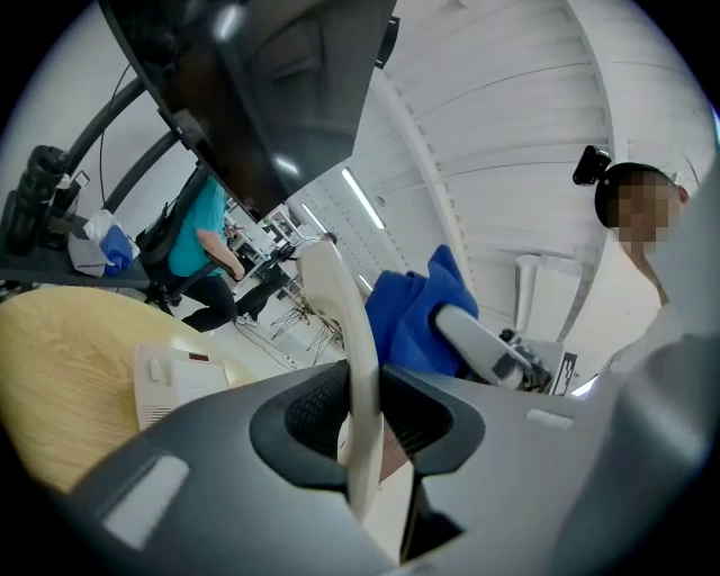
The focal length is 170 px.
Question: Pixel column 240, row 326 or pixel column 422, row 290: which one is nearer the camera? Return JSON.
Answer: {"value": "pixel column 422, row 290"}

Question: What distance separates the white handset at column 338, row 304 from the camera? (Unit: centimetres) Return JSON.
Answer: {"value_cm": 11.3}

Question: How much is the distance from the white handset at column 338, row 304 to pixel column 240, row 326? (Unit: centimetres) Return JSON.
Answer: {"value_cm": 245.2}

